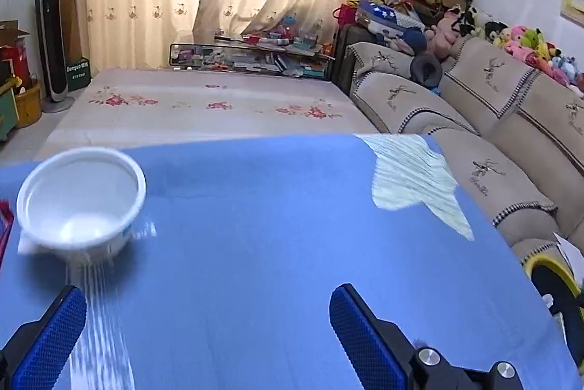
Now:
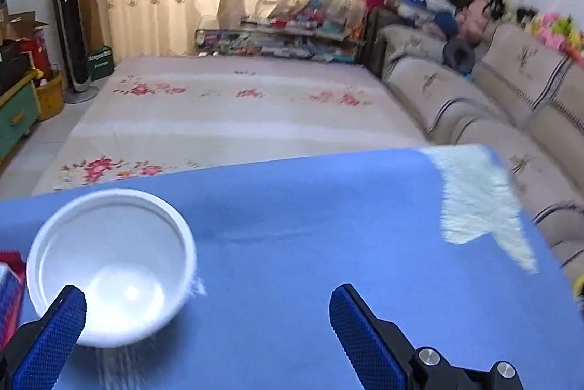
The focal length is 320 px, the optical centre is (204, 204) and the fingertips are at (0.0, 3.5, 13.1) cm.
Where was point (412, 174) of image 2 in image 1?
[347, 153]
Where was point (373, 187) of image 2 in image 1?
[310, 161]
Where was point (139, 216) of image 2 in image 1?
[107, 169]
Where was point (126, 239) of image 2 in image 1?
[95, 186]
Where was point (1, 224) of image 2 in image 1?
out of view
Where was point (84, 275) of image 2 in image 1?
[59, 219]
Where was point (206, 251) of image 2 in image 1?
[158, 202]
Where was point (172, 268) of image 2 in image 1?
[128, 204]
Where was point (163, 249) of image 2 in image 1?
[122, 194]
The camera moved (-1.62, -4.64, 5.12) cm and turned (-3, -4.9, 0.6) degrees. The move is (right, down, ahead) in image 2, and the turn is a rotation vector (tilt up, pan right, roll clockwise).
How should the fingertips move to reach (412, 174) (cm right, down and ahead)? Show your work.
Same point in image 1: (347, 153)
Lens distortion: significant, but it mostly cancels in the depth
With the camera's turn undone = (347, 153) rotated by (3, 4.9, -0.6) degrees = (382, 131)
Shift in y = 131 - 174 = -43 px
Pixels from centre = 131 - 204 = -73 px
Depth = (focal length * move down - pixels from centre * move ahead) / shift = (320 * (-4.64) - (-73) * 5.12) / (-43) = (-1484.8 - (-373.76)) / (-43) = -1111.04 / (-43) = 25.8 cm
Right of the camera: about 19.9 cm
Down from the camera: about -2.9 cm
From the fingertips = (right, down, depth) - fingertips = (19.9, -2.9, 25.8) - (0.0, 3.5, 13.1) = (19.9, -6.4, 12.7) cm
Between the fingers? no
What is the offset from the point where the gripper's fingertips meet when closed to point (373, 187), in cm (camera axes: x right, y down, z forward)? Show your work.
Same point in image 1: (310, 161)
Lens distortion: significant, but it mostly cancels in the depth
With the camera's turn undone = (310, 161) rotated by (3, 4.9, -0.6) degrees = (342, 141)
Shift in y = 141 - 187 = -46 px
Pixels from centre = 141 - 204 = -63 px
Depth = (focal length * move down - pixels from centre * move ahead) / shift = (320 * (-4.64) - (-63) * 5.12) / (-46) = (-1484.8 - (-322.56)) / (-46) = -1162.24 / (-46) = 25.3 cm
Right of the camera: about 14.9 cm
Down from the camera: about -1.6 cm
From the fingertips = (right, down, depth) - fingertips = (14.9, -1.6, 25.3) - (0.0, 3.5, 13.1) = (14.9, -5.1, 12.2) cm
Between the fingers? no
